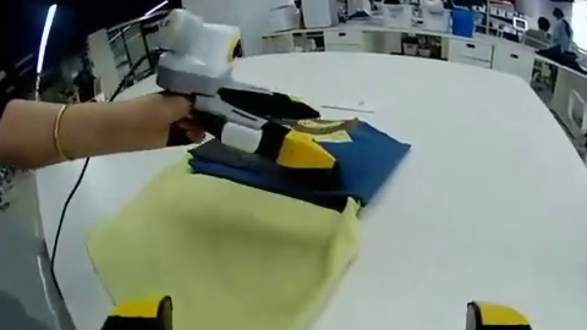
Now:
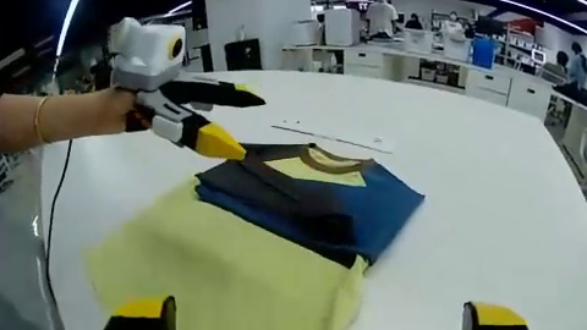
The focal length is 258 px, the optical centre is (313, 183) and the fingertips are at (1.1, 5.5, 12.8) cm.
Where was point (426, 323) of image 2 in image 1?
[423, 259]
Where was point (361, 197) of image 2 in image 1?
[348, 151]
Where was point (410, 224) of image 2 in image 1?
[398, 170]
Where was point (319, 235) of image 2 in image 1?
[311, 186]
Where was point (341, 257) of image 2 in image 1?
[333, 202]
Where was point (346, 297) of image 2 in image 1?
[344, 243]
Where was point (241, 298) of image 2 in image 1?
[240, 256]
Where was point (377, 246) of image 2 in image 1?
[367, 189]
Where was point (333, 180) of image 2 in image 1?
[320, 139]
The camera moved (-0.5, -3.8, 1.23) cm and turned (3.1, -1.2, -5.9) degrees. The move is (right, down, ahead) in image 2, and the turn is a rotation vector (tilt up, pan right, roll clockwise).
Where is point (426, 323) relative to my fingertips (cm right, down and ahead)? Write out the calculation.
In image 1: (423, 259)
Lens distortion: too large to triangulate
Depth by eye ≈ 19.6 cm
Right of the camera ≈ 10.4 cm
Down from the camera ≈ 12.9 cm
From the fingertips = (right, down, depth) − fingertips = (10.4, 12.9, 19.6) − (1.1, 5.5, 12.8) = (9.3, 7.4, 6.8) cm
If I closed now, would that point be between the fingertips? no
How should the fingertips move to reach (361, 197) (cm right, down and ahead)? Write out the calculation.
In image 1: (348, 151)
Lens distortion: small
Without the rotation = (348, 151) rotated by (-3.1, 1.2, 5.9) degrees = (356, 169)
Disparity in y = 169 − 197 = -28 px
Pixels from centre = 169 − 183 = -14 px
Depth = (focal length × move down − pixels from centre × move ahead) ÷ disparity = (258 × (-3.8) − (-14) × 1.23) ÷ (-28) = (-980.4 − (-17.22)) ÷ (-28) = -963.18 ÷ (-28) = 34.4 cm
Right of the camera = (x − centre x) × depth ÷ focal length = (361 − 313) × 34.4 ÷ 258 = 6.4 cm
Down from the camera = (y − centre y) × depth ÷ focal length = (197 − 183) × 34.4 ÷ 258 = 1.9 cm
From the fingertips = (right, down, depth) − fingertips = (6.4, 1.9, 34.4) − (1.1, 5.5, 12.8) = (5.3, -3.6, 21.6) cm
If I closed now, would that point be between the fingertips? no
